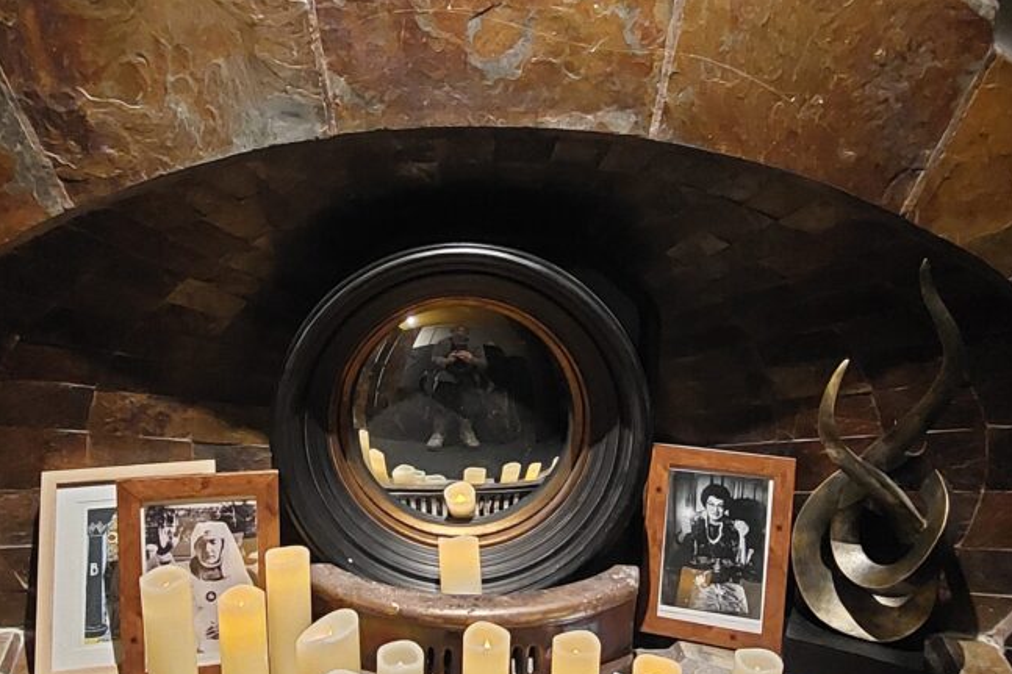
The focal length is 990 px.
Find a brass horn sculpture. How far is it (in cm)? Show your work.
Position in the image: (872, 488)
Opposite edges: (850, 635), (929, 265)
Size in the image = √((929 - 850)² + (635 - 265)²) = 378 px
Actual size ≈ 43.6 cm
Distance = focal length × actual size / size in the image = 990 × 43.6 / 378 = 114.2 cm
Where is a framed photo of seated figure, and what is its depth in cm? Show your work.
Position in the image: (718, 546)
Opposite edges: (715, 449), (723, 645)
Size in the image = √((723 - 715)² + (645 - 449)²) = 196 px
Actual size ≈ 23.8 cm
Distance = focal length × actual size / size in the image = 990 × 23.8 / 196 = 120.2 cm
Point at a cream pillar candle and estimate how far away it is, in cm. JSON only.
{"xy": [172, 660], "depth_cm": 101.8}
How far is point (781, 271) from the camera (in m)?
1.192
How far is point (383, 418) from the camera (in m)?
1.280
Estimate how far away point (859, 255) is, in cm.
116.7
